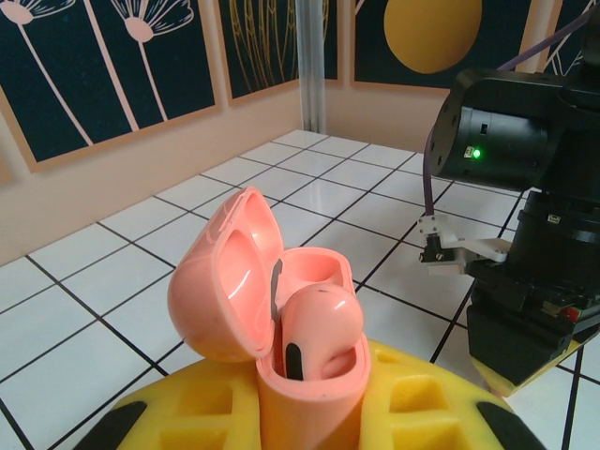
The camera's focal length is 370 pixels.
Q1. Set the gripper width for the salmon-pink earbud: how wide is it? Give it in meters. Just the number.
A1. 0.015

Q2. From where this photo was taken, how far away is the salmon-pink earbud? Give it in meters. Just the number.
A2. 0.066

